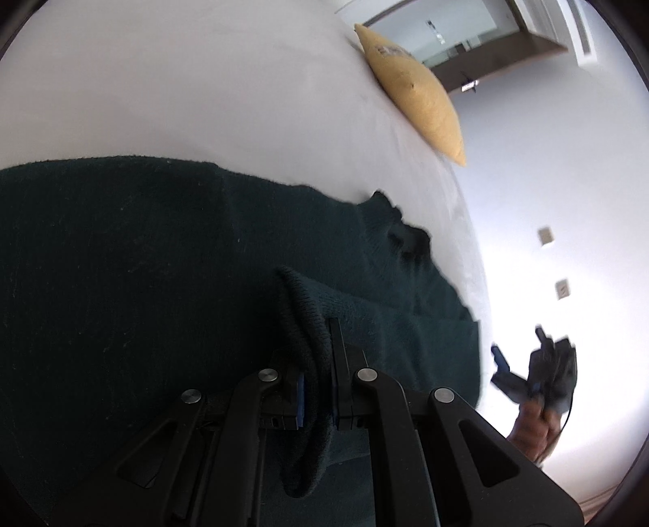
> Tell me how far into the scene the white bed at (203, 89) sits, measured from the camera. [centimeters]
13.2 centimeters.
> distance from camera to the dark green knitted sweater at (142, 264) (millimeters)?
90 millimeters.
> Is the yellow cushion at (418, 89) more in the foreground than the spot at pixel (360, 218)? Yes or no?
No.
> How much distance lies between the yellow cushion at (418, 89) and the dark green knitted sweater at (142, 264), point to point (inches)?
23.9 inches.
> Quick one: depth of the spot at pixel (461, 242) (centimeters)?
52.6 centimeters.
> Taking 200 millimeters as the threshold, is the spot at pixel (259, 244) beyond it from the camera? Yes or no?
No.
